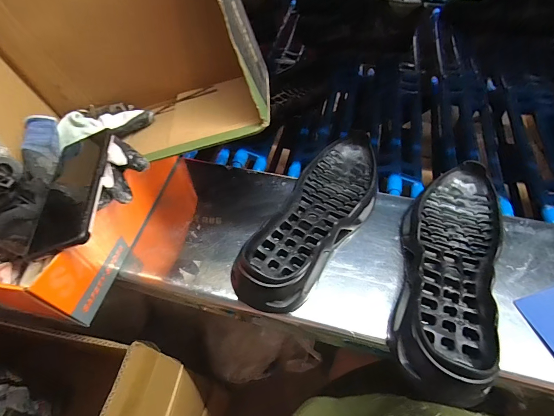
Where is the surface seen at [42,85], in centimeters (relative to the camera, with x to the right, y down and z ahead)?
(-32.5, -16.9, 43.2)

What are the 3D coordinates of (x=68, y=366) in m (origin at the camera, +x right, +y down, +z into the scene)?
(-0.486, 0.370, 0.716)

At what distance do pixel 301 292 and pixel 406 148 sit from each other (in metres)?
0.391

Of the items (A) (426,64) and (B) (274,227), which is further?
(A) (426,64)

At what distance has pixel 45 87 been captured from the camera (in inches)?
17.12

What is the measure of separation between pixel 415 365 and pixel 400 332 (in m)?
0.034

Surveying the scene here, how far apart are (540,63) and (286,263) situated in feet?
3.074

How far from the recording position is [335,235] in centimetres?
41.0

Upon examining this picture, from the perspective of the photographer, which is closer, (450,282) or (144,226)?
(450,282)

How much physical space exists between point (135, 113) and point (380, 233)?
0.382 meters

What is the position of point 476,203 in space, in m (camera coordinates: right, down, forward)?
(0.288, -0.006, 0.457)

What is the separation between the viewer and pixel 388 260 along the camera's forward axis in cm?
42.6

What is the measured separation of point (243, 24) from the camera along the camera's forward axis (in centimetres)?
34.7

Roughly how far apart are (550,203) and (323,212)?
0.392 m

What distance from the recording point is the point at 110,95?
18.37 inches

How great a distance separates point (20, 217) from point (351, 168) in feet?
1.440

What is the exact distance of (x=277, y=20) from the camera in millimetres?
921

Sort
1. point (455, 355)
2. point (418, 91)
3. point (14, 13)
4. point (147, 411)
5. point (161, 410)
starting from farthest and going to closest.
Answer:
point (418, 91) → point (161, 410) → point (147, 411) → point (14, 13) → point (455, 355)

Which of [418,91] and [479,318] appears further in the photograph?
[418,91]

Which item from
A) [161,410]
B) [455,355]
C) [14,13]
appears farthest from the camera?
[161,410]

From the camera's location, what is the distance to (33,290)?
295 millimetres

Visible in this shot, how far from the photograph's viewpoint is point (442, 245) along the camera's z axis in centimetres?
42.2

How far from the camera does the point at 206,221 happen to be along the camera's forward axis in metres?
0.624
